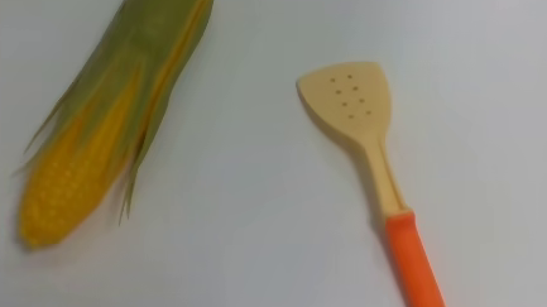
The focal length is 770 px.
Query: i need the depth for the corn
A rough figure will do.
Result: The camera is 0.39 m from the corn.
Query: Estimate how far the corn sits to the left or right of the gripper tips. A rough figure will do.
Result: Should be 0.07 m left.
